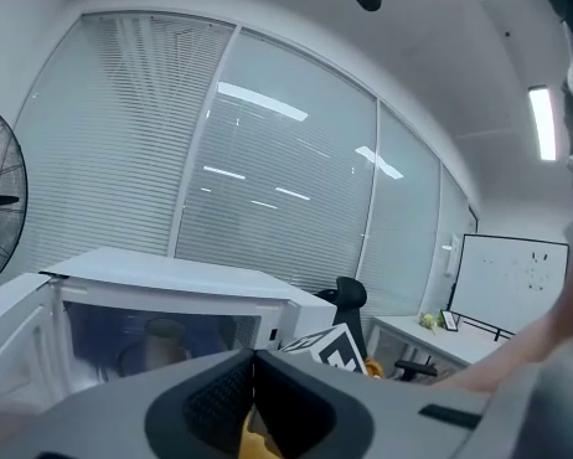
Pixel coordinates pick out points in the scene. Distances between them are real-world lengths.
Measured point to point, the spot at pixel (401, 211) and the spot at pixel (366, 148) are 56.0 centimetres apart.
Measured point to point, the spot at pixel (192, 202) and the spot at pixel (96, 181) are 46.2 centimetres apart.
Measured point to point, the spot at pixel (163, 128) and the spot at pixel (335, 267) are 116.8 centimetres apart.
